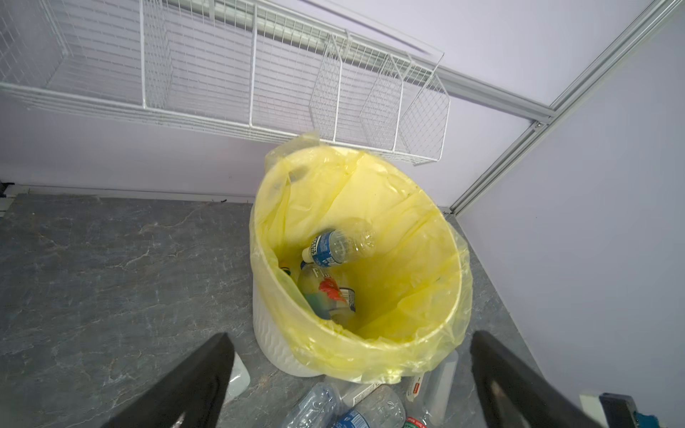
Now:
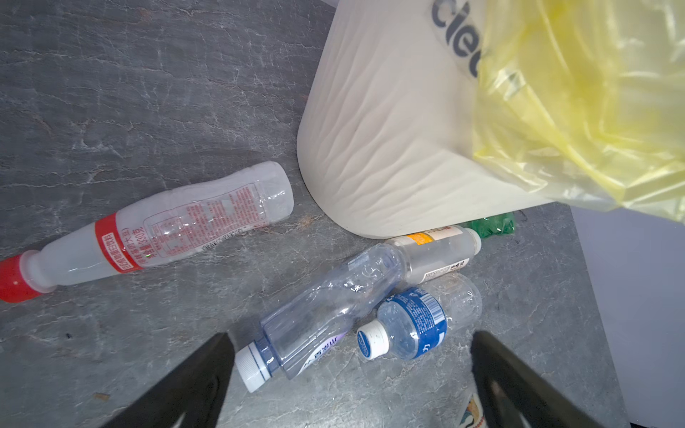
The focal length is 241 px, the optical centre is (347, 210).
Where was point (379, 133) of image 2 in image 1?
[279, 343]
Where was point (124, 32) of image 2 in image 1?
[135, 288]
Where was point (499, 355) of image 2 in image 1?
on the gripper
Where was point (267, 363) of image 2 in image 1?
out of view
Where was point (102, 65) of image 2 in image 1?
[121, 317]
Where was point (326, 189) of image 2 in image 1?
[272, 357]
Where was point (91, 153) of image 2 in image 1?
[115, 384]
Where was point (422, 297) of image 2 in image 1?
[352, 420]
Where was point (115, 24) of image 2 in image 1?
[129, 285]
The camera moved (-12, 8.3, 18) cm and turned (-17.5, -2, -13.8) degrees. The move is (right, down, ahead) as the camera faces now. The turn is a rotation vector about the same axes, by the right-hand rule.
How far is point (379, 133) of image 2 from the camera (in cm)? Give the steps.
In image 1: (279, 343)
Lens distortion: small, but non-square pixels can throw off triangulation
Estimated depth ≈ 16.0 cm
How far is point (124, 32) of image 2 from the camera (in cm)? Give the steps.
In image 1: (135, 288)
Lens distortion: small, but non-square pixels can throw off triangulation
Estimated depth ≈ 25.8 cm
